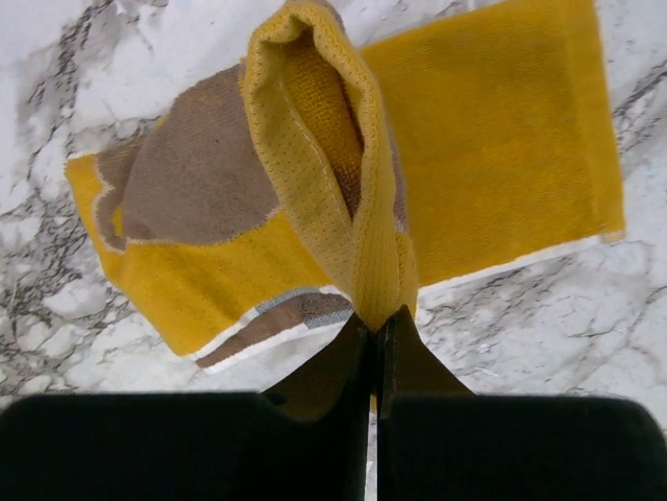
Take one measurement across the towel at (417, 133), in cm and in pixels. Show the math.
Actual span ≈ 26.9 cm
Endpoints: (97, 251), (602, 65)
Span in pixels = √((602 - 97)² + (251 - 65)²) = 538 px
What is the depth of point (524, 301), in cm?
26.0
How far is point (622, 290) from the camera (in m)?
0.257
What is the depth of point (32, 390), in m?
0.291
